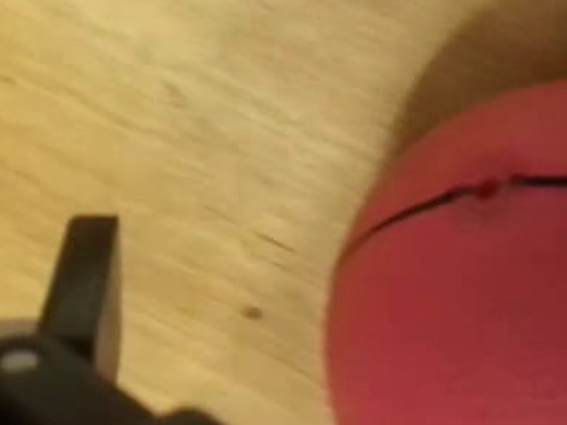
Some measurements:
Seen from the camera, the point at <79, 343> lies at a depth of 125 mm.
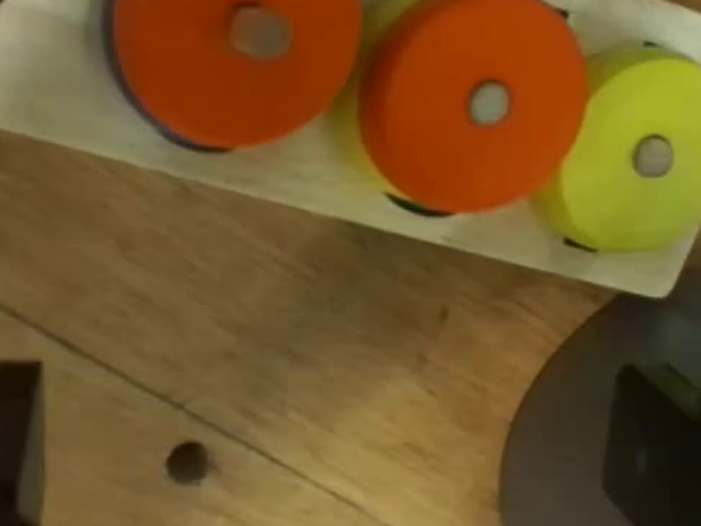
Seen from the camera, the point at <693, 314> lies at a depth of 225 mm.
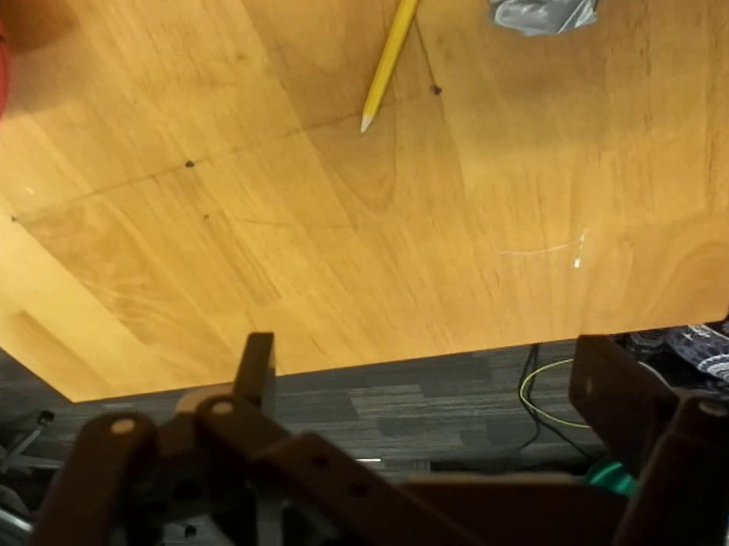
Seen from the camera, the point at <336, 378> lies at a depth of 2102 mm.
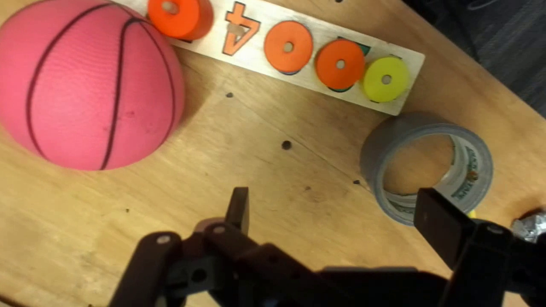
Seen from the camera, the point at <522, 87> lies at a depth of 1121 mm.
